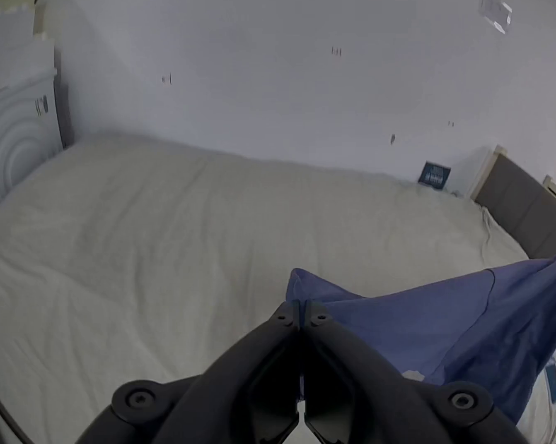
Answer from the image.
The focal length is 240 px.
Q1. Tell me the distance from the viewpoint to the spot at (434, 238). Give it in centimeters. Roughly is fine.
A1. 66 cm

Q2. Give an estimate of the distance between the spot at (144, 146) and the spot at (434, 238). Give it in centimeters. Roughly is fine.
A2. 114 cm

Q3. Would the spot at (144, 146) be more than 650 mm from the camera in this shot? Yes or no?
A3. yes

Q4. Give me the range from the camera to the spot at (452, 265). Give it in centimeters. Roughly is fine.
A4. 57 cm

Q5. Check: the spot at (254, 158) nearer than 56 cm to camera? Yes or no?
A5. no

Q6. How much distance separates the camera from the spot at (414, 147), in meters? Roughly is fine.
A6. 0.91 m

